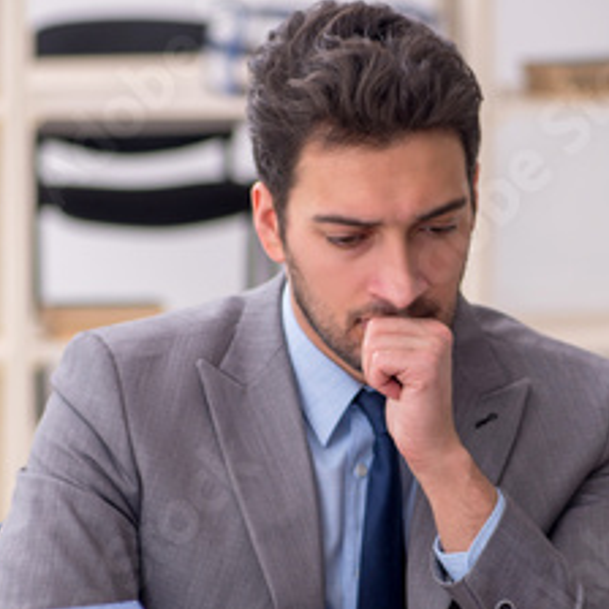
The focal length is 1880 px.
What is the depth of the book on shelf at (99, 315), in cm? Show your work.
Edges: (39, 319), (162, 311)
Physical size ≈ 26.4 cm
Size in the image = √((162 - 39)² + (319 - 311)²) = 123 px
Depth = focal length × physical size / size in the image = 1880 × 26.4 / 123 = 403.5 cm
